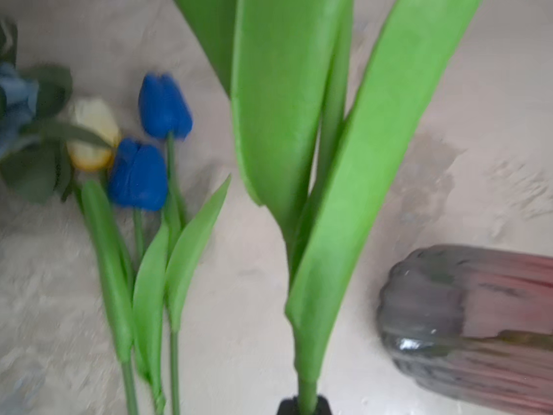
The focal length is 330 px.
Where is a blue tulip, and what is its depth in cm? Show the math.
Location: (162, 106)
Endpoints: (164, 74), (166, 137)
Size in pixels = sqrt((166 - 164)**2 + (137 - 74)**2) = 63 px
True size ~ 4.1 cm
Depth = focal length * true size / size in pixels = 330 * 4.1 / 63 = 21.5 cm
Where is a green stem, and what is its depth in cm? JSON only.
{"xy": [126, 364], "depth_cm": 22.1}
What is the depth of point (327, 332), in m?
0.079
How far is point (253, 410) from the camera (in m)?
0.240
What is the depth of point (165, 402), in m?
0.227
